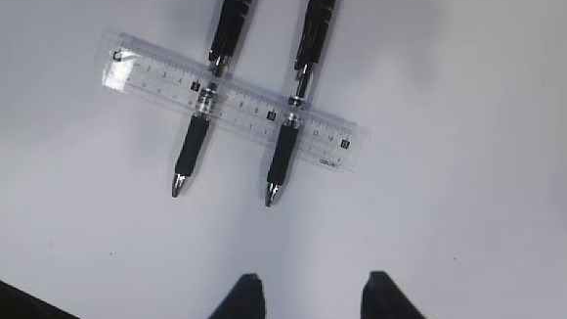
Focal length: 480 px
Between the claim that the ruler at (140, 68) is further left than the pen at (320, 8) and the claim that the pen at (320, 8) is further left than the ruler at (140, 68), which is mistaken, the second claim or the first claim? the second claim
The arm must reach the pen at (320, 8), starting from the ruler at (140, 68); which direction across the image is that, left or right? right
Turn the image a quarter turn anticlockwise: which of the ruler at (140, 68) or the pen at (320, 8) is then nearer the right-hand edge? the ruler
